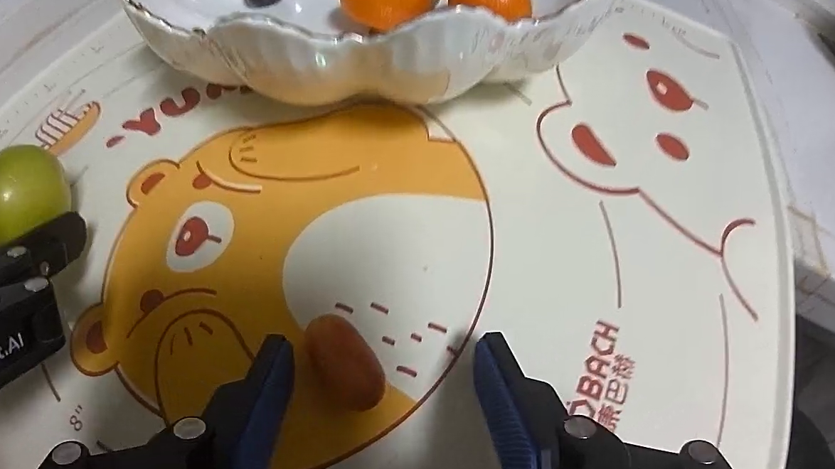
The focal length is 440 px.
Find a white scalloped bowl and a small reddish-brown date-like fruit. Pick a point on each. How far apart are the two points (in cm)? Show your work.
White scalloped bowl: pixel (299, 55), depth ≈ 12.9 cm
Small reddish-brown date-like fruit: pixel (346, 366), depth ≈ 11.4 cm
Difference across the image ≈ 9.4 cm
Depth difference = 12.9 - 11.4 = 1.5 cm
Distance = √(difference across the image² + depth difference²) = √(9.4² + 1.5²) = 9.5 cm
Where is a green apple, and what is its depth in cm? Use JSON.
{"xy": [22, 183], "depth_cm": 13.1}
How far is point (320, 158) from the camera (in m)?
0.182
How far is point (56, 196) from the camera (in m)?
0.145
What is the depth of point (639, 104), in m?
0.205
